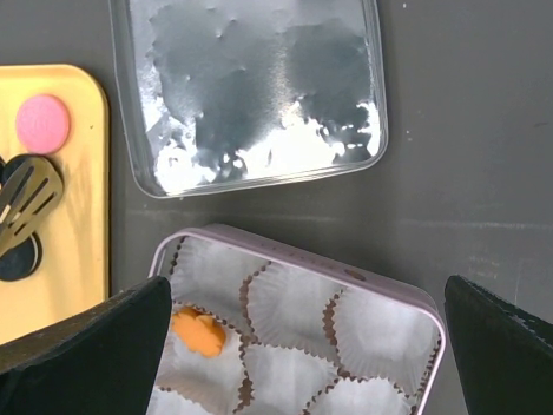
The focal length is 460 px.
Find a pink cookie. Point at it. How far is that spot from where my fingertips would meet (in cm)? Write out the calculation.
Where the fingertips would meet: pixel (306, 285), depth: about 14.9 cm
Pink cookie: pixel (41, 123), depth: about 34.8 cm
Forward = object depth - fingertip depth = 34.8 - 14.9 = 19.9 cm
Right of the fingertips: about -20.6 cm
Down from the fingertips: about -9.6 cm
Distance = sqrt(forward^2 + right^2 + down^2) = sqrt(19.9^2 + (-20.6)^2 + (-9.6)^2) = 30.2 cm
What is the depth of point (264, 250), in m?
0.283
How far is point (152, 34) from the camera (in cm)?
33.7
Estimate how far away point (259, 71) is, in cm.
32.4
